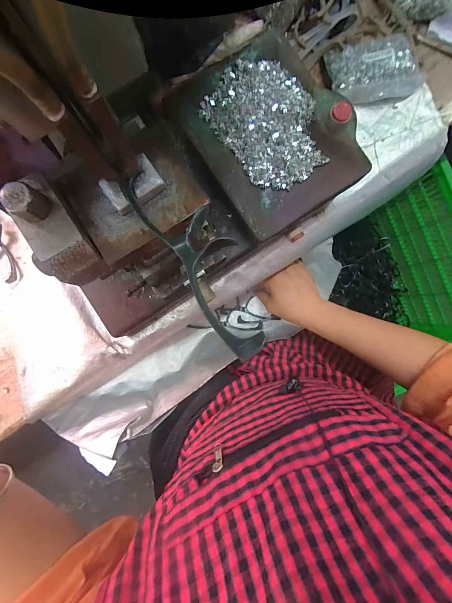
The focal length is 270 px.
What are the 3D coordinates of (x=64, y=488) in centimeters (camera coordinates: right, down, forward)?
(-70.1, 81.2, 117.4)

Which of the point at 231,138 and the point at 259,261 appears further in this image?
the point at 259,261

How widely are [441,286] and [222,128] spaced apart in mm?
1448

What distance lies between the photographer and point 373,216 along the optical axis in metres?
1.536

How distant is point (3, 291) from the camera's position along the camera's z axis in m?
0.376

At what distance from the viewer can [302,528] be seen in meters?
0.171

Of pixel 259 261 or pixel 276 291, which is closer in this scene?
pixel 259 261

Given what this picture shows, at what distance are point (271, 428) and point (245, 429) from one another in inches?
1.25

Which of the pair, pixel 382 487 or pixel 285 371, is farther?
pixel 285 371

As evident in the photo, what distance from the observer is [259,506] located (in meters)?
0.195

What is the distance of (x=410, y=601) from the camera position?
134 millimetres

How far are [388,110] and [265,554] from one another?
54.3 cm

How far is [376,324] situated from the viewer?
37.5 centimetres

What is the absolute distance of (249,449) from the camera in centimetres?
24.1

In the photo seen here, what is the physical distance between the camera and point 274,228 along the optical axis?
0.986 ft

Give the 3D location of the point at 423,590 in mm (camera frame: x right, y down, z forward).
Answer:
(97, 142, 133)

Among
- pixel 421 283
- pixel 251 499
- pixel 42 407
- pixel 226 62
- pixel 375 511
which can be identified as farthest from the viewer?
pixel 421 283

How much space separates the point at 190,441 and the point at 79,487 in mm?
1204

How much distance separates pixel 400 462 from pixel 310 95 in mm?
369

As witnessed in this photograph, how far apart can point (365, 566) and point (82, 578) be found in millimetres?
261

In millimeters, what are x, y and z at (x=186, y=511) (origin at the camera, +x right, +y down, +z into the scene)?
(-32, 168, 217)

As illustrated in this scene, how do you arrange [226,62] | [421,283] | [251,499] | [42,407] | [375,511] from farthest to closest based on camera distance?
[421,283], [42,407], [226,62], [251,499], [375,511]

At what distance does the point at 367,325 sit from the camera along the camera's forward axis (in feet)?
1.241
